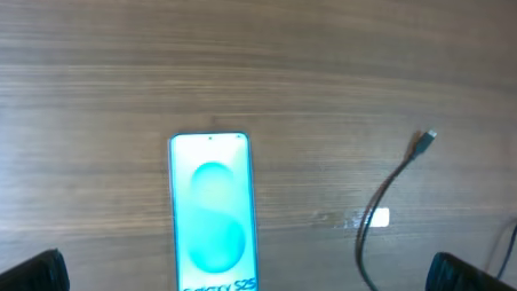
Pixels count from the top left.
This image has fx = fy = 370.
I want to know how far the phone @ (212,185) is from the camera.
Depth: 32.1 cm.
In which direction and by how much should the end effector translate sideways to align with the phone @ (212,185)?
It's 3.4 cm to the left.
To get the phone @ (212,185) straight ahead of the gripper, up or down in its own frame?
You'd move down.
